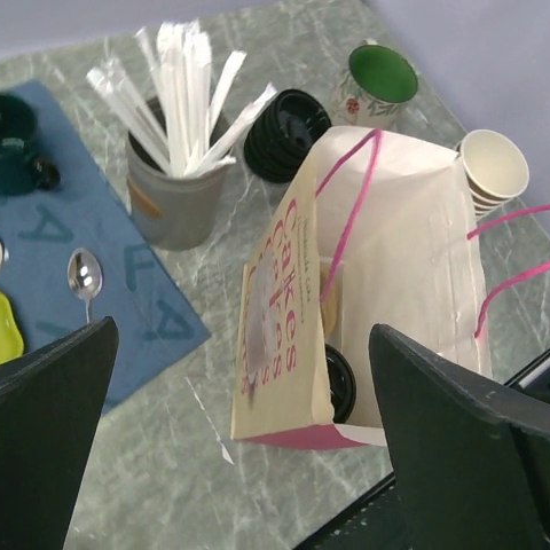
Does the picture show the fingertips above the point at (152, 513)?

yes

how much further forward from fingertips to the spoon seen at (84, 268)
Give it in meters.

0.245

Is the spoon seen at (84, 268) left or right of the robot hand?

left

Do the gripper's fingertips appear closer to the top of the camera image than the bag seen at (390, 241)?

no

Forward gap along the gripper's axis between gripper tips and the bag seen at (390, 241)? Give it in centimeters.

22.0

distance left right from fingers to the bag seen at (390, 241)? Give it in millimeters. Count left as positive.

-128

